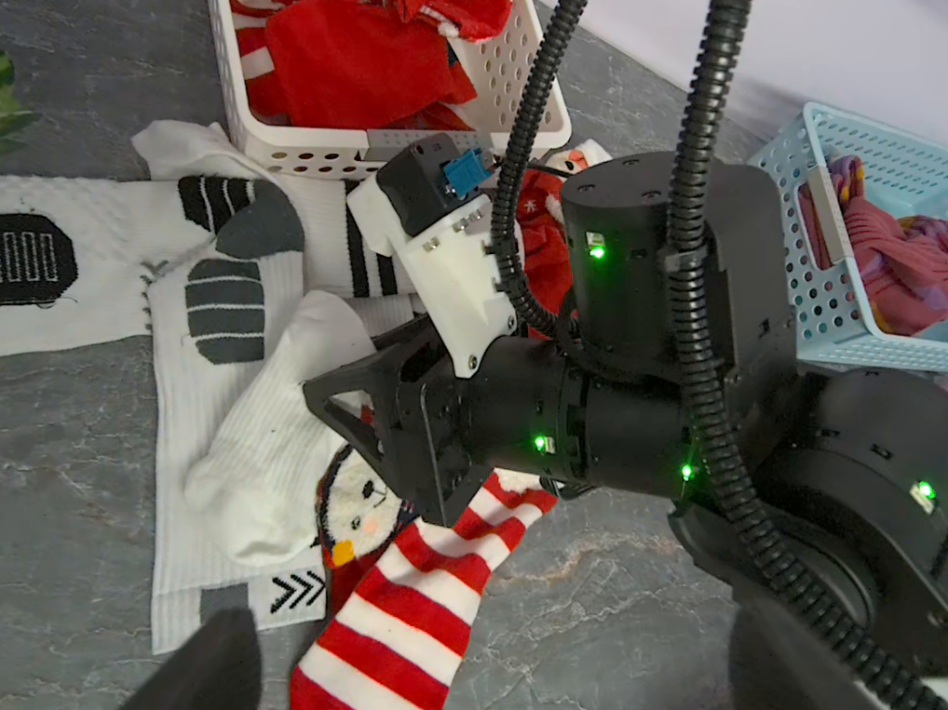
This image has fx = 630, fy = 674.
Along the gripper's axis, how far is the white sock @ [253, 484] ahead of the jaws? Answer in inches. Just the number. 7.1
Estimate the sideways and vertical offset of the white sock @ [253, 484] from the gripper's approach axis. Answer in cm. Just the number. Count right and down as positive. -11.5, 13.9
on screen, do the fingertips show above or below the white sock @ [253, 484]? below
